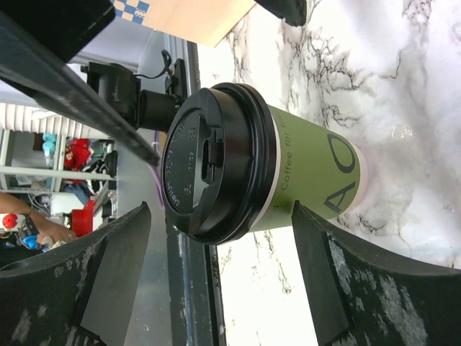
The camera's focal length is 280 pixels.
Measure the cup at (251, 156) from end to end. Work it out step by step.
Real span: about 11.7 cm
Edge pixels: (162, 176), (341, 136)
Span in the image = sqrt((341 - 162)^2 + (176 - 136)^2) = 183 px
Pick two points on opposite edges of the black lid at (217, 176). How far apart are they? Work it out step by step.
Real span: about 8.1 cm
Edge pixels: (213, 243), (224, 84)
Span in the image = sqrt((224 - 213)^2 + (243 - 84)^2) = 159 px
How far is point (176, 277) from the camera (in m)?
0.445
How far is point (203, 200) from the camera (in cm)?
13.2
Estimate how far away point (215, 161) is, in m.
0.123
